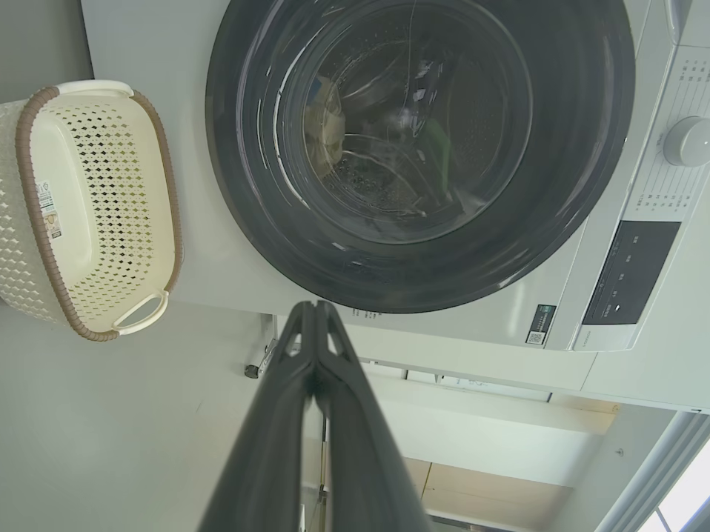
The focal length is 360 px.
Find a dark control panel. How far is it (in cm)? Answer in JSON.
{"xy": [631, 271], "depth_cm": 44.5}
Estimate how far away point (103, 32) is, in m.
0.46
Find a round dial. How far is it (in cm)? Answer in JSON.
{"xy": [689, 141], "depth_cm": 37.4}
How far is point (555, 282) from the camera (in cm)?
46.3
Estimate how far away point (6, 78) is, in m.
0.41
